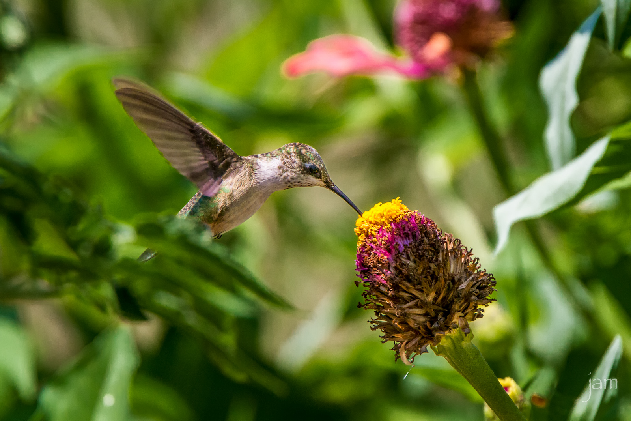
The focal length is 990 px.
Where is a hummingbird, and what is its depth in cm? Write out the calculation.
Location: (220, 163)
Endpoints: (116, 94), (360, 214)
Apparent span = sqrt((360 - 116)**2 + (214 - 94)**2) = 272 px
Real span ~ 10.1 cm
Depth = focal length * real span / apparent span = 990 * 10.1 / 272 = 36.8 cm
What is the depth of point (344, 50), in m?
0.524
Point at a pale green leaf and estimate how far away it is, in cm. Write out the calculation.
Location: (564, 92)
Endpoints: (553, 168), (598, 7)
Apparent span = sqrt((598 - 553)**2 + (168 - 7)**2) = 167 px
Real span ~ 6.1 cm
Depth = focal length * real span / apparent span = 990 * 6.1 / 167 = 36.2 cm
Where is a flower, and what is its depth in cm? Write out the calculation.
Location: (417, 278)
Endpoints: (373, 208), (450, 330)
Apparent span = sqrt((450 - 373)**2 + (330 - 208)**2) = 144 px
Real span ~ 4.8 cm
Depth = focal length * real span / apparent span = 990 * 4.8 / 144 = 33.0 cm
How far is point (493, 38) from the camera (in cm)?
54.1
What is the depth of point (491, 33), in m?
0.541
